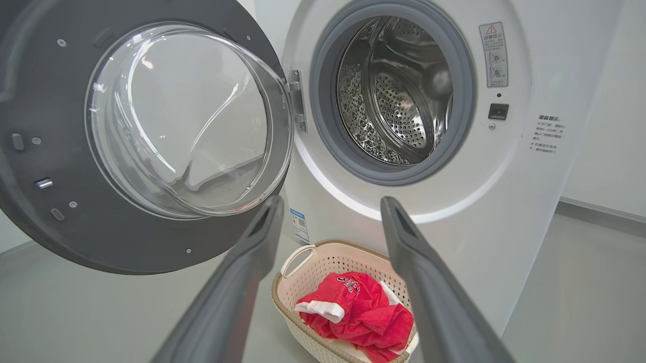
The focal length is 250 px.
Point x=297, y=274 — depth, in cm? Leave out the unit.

58.0

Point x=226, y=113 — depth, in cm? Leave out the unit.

40.2

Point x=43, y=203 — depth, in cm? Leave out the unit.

26.0

